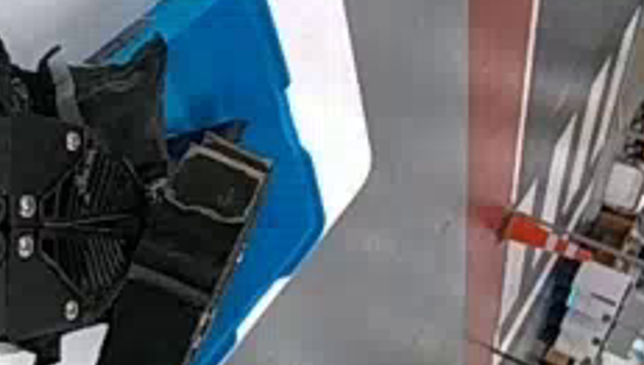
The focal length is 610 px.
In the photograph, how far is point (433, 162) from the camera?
323.9 cm

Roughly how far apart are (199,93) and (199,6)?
0.136 m

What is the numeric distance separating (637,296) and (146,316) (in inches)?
339.05

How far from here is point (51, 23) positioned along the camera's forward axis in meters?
0.411

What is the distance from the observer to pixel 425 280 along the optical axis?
3.760 meters

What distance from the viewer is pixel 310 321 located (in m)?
2.655

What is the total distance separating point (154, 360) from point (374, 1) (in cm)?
217.7

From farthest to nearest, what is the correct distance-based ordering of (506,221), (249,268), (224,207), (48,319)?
(506,221) → (249,268) → (224,207) → (48,319)

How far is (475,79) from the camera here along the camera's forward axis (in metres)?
3.302

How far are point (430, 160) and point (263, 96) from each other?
2.712 m

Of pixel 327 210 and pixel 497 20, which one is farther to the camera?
pixel 497 20

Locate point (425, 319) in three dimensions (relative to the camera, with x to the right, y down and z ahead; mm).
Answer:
(698, 927, 4017)

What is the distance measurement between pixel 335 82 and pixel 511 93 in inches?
134.00

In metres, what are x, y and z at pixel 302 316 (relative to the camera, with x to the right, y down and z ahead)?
(-0.084, 0.580, 2.577)

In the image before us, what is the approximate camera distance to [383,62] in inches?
96.08

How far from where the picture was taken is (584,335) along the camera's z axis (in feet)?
25.104

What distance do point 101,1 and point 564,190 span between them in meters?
6.534

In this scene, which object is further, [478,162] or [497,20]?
[478,162]

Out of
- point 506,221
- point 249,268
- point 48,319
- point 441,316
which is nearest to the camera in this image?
point 48,319

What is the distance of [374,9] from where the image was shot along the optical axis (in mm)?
2256

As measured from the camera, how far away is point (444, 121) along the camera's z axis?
315.5 centimetres

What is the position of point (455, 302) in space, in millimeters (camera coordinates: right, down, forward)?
(1005, 903, 4459)
